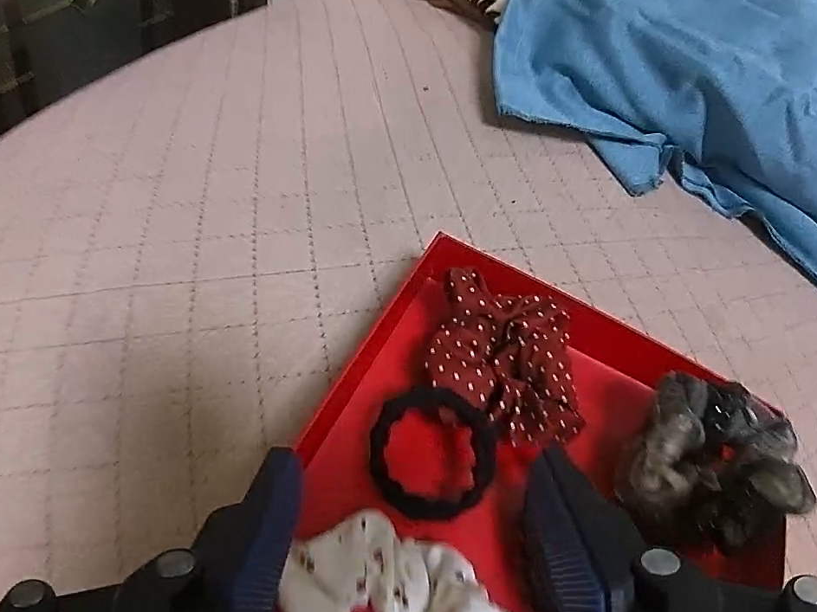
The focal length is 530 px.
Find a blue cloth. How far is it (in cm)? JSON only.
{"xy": [701, 32], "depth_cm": 43.0}
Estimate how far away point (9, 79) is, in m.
0.54
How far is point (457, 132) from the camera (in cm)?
42.7
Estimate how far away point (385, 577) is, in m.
0.17
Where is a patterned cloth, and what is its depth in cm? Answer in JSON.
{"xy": [499, 352], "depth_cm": 25.6}
